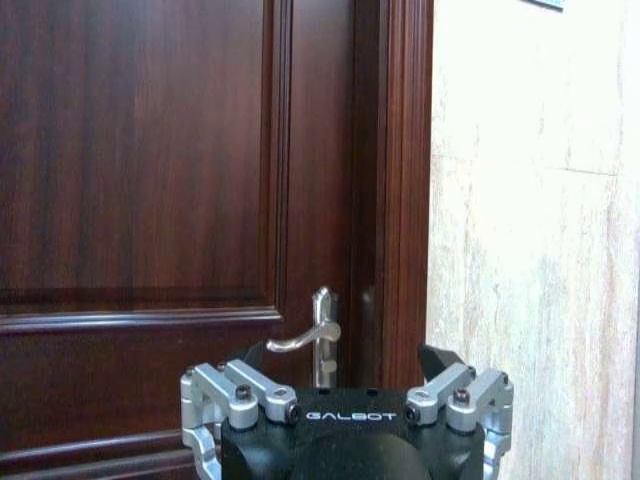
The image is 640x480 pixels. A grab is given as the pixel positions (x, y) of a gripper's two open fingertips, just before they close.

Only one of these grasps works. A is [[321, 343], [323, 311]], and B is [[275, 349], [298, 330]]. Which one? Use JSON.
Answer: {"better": "A", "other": "finger_hits_object"}

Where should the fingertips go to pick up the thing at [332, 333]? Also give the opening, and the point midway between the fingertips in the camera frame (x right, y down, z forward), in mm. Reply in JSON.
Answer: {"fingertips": [[292, 358], [295, 317]], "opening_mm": 49, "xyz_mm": [-51, 114, 519]}

